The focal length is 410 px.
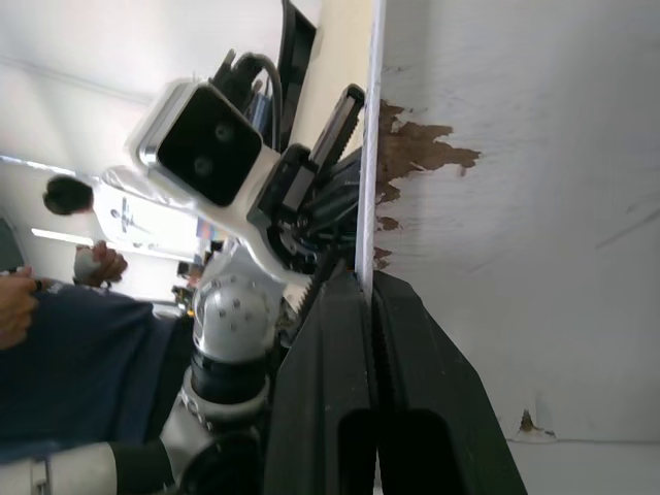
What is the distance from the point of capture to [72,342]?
97.7 centimetres

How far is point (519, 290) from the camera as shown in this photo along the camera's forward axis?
113 millimetres

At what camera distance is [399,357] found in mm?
65

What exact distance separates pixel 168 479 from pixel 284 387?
0.972 feet

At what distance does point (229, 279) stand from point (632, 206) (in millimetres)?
216

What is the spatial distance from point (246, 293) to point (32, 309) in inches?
37.06

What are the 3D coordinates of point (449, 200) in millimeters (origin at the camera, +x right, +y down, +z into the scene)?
(34, -13, 112)

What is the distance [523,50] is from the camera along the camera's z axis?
118mm

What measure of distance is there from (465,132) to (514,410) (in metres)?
0.08

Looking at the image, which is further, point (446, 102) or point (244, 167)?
point (244, 167)

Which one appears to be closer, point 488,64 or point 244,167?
point 488,64

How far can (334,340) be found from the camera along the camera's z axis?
6.7 cm

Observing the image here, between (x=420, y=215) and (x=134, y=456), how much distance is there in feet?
0.99

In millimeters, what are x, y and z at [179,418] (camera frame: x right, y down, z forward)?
(-109, 129, 304)

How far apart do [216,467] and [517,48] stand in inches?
12.02

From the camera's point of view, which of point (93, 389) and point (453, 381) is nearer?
point (453, 381)

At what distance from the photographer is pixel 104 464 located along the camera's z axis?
0.29m

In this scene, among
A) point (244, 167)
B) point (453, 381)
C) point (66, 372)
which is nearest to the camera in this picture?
point (453, 381)

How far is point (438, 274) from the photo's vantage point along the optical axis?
0.11 meters

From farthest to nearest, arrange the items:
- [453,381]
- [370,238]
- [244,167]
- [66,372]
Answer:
[66,372] > [244,167] > [370,238] > [453,381]

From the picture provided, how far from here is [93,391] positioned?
96.1 centimetres

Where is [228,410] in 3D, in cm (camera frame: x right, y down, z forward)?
(-6.9, 11.7, 28.9)

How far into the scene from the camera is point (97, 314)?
1.01 m
